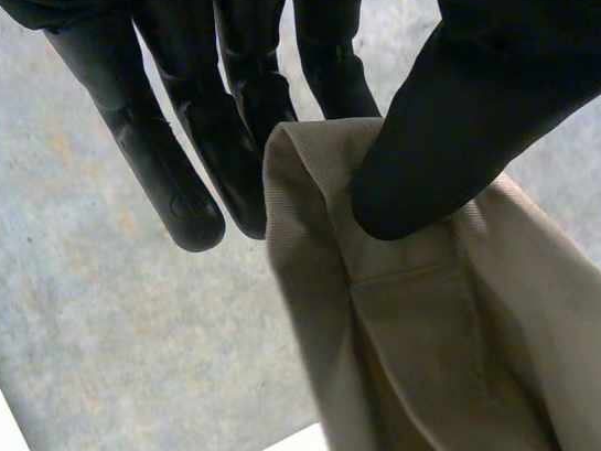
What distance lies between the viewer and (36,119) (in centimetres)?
68.2

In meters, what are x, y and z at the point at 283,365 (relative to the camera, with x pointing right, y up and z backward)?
(-0.028, -0.238, -0.726)

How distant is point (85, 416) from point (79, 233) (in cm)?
29.0

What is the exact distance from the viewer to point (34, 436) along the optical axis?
0.662 m

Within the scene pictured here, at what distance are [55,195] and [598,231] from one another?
982 millimetres

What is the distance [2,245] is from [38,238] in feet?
0.165

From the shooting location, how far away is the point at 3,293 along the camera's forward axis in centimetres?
66.4

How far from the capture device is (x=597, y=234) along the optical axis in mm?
831

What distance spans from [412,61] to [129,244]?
1.928 feet

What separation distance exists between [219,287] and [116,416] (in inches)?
10.28

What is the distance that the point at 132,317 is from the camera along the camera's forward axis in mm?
693

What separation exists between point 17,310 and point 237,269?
34.1 cm

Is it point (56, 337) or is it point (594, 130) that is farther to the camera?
point (594, 130)

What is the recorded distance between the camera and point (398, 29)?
790mm

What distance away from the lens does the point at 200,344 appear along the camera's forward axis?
707mm

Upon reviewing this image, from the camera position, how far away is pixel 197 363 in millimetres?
705

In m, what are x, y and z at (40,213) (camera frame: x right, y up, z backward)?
(-0.404, 0.018, -0.678)

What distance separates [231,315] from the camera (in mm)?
717

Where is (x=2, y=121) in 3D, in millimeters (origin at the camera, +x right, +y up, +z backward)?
(-454, 158, -672)
